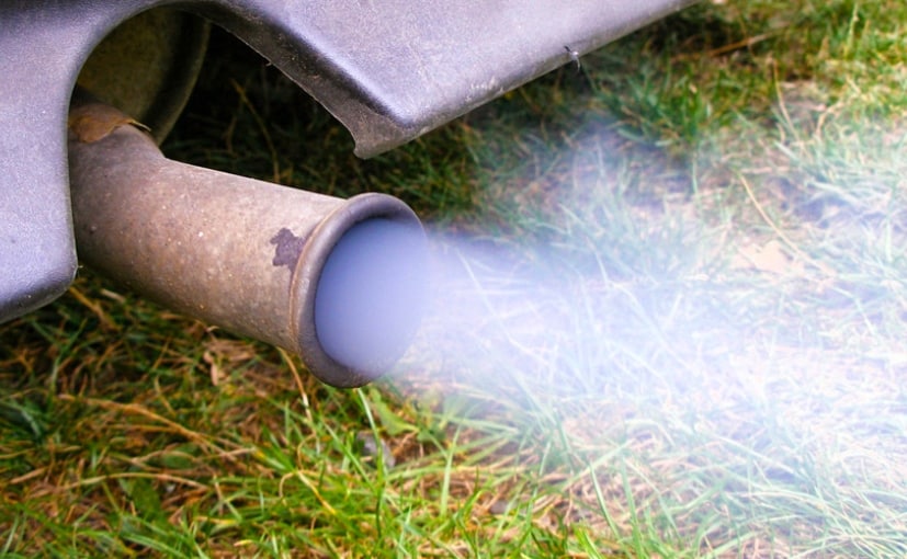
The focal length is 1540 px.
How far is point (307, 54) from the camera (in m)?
0.574
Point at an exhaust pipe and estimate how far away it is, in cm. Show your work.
Pixel: (249, 249)
Edges: (71, 173), (417, 321)
Size in the image = √((417 - 71)² + (321 - 173)²) = 376 px
True size ≈ 13.4 cm
Distance = focal length · true size / size in the image = 1540 · 13.4 / 376 = 54.9 cm
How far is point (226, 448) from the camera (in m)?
0.754
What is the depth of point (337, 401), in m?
0.769
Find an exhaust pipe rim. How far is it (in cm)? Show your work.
Pixel: (313, 278)
Edges: (315, 375), (370, 193)
Size in the image = √((370 - 315)² + (375 - 193)²) = 190 px
True size ≈ 6.4 cm
Distance = focal length · true size / size in the image = 1540 · 6.4 / 190 = 51.9 cm
